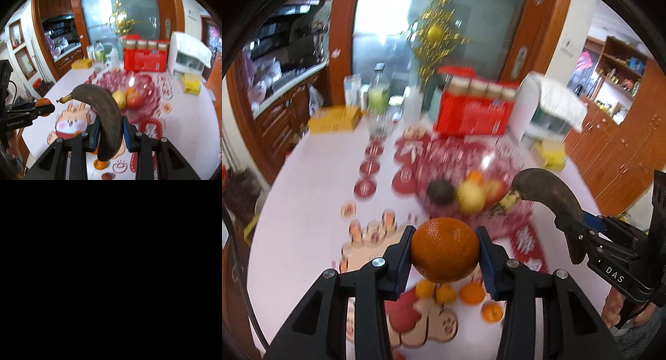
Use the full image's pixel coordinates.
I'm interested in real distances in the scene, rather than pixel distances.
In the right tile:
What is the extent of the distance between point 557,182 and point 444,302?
0.250 metres

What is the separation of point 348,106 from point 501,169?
23.38 inches

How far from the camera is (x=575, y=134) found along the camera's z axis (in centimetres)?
162.0

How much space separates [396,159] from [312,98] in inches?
63.72

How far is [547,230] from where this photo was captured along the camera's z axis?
0.395m

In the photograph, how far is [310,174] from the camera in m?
0.357

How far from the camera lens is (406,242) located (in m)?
0.097

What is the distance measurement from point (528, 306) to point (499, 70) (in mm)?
755

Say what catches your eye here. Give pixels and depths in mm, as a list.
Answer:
- pink dish [502, 230]: 306 mm

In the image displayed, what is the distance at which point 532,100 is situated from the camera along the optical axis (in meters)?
0.479

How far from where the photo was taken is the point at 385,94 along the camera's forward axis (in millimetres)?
494

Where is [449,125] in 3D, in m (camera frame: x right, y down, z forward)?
(0.020, -0.201, 0.516)

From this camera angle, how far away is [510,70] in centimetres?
54.0

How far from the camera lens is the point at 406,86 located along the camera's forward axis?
1.915ft

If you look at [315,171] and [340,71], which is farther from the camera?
[340,71]

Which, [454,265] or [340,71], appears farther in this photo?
[340,71]

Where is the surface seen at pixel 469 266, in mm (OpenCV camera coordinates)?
(16, 46, 92)

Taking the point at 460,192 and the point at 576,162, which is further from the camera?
the point at 576,162
